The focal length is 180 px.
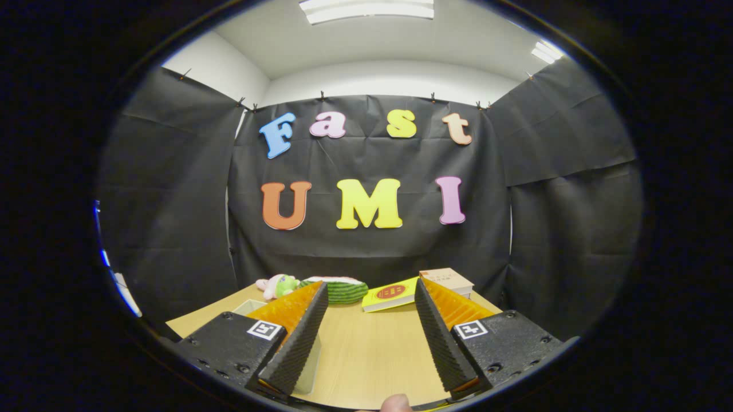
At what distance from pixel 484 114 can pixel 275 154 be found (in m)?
1.44

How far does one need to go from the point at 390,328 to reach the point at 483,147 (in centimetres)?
118.0

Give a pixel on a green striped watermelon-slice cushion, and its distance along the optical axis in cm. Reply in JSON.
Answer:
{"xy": [339, 289], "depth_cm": 65.6}

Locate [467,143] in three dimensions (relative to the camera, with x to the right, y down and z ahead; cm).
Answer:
(58.0, -45.0, 94.4)

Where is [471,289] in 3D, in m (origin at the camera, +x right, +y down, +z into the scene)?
(0.374, 0.354, 0.555)

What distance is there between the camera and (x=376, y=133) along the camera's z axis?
3.195 feet

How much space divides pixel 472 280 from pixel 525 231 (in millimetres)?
454

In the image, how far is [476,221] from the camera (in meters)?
0.91

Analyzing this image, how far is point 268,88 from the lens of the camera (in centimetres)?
117.5

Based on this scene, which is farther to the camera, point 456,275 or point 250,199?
point 250,199

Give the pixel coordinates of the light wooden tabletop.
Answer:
(366, 349)

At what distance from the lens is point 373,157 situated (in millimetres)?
959

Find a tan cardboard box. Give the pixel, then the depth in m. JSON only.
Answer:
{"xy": [448, 280], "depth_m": 0.656}

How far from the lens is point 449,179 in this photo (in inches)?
36.68

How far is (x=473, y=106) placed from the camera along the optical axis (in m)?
0.97

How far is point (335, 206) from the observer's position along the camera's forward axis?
0.94 m

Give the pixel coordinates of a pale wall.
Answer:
(309, 367)

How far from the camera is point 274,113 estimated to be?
100.2 cm

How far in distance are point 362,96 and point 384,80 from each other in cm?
35.4

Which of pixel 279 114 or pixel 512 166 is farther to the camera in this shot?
pixel 279 114

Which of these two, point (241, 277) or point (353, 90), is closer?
point (241, 277)
